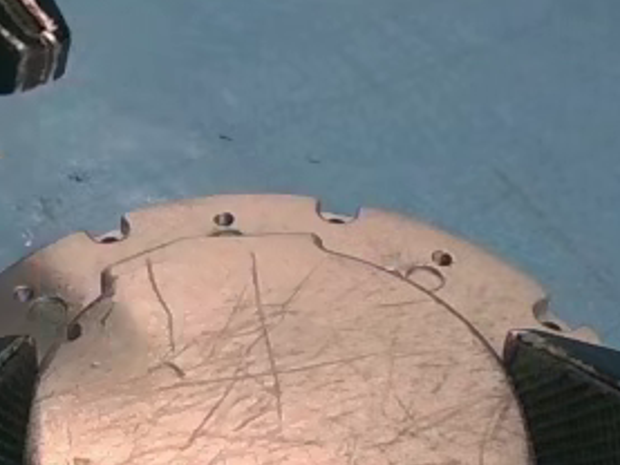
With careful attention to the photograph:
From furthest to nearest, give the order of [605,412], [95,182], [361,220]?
[95,182] → [361,220] → [605,412]

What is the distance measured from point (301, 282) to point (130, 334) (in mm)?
22

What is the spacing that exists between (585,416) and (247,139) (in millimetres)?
126

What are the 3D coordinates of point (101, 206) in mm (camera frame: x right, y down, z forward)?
(-43, -5, 181)

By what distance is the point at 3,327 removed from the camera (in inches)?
4.15

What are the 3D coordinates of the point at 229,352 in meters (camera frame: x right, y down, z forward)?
(-0.009, 0.014, 0.102)

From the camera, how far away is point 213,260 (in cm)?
11.3

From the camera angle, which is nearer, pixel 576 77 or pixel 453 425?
pixel 453 425

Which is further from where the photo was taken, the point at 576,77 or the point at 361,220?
the point at 576,77

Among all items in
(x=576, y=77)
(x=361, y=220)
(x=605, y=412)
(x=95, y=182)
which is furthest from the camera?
(x=576, y=77)

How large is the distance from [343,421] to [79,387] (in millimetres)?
29

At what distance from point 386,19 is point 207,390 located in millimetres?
168

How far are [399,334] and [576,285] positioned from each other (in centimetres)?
8.4

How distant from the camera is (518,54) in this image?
0.777 ft

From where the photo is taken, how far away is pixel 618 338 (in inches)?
6.76

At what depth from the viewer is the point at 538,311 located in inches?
4.61

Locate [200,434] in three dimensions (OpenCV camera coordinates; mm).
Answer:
(-12, 22, 93)

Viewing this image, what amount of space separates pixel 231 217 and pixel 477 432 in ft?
0.150

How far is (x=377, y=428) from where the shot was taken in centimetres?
9.6

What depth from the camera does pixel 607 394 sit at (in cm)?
8.6

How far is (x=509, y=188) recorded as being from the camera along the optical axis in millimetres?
198

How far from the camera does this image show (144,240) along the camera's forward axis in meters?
0.119

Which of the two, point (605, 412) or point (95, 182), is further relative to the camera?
point (95, 182)
